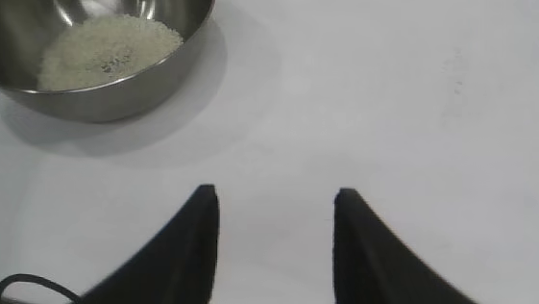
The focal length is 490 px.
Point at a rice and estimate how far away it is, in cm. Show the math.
Position in the image: (99, 51)
Edge pixels: (40, 69), (168, 28)
Apparent size = √((168 - 40)² + (69 - 28)²) = 134 px
Actual size ≈ 11.8 cm
Distance from the camera = focal length · actual size / apparent size = 490 · 11.8 / 134 = 43.1 cm
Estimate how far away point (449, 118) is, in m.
0.410
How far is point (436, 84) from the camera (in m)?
0.436
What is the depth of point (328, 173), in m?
0.376
